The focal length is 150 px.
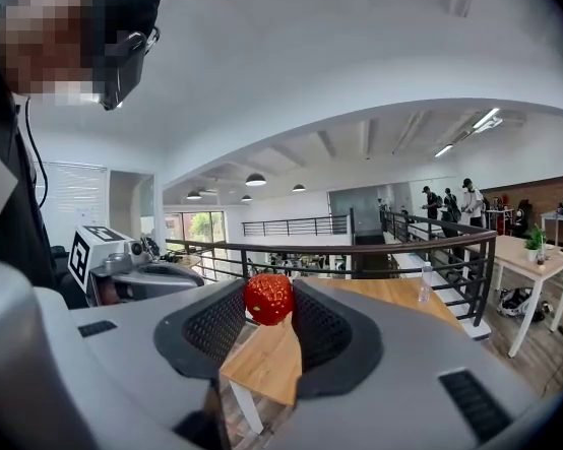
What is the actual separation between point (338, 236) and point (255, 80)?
5401 mm

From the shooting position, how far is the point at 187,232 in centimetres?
532.2

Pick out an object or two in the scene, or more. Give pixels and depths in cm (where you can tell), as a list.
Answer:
- black railing (372,248): 100.4 cm
- red strawberry (267,300)
- wooden table (270,359)

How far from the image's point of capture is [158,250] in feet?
4.856

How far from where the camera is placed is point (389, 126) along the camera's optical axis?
290.9cm

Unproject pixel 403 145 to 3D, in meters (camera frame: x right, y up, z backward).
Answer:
(3.744, 2.278, -3.626)

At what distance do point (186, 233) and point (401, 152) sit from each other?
833.0cm

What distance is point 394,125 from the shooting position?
2.821 m

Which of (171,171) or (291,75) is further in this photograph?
(171,171)

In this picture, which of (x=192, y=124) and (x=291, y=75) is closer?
(x=291, y=75)

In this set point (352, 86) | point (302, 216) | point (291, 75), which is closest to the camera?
point (352, 86)

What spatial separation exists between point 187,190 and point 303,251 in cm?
464.9

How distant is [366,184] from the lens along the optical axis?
16.392ft

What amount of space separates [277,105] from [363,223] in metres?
5.493

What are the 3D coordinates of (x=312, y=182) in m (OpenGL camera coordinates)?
(1.196, 1.612, -5.669)

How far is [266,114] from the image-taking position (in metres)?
1.172

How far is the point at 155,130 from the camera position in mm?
1850

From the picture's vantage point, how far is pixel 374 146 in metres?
4.113
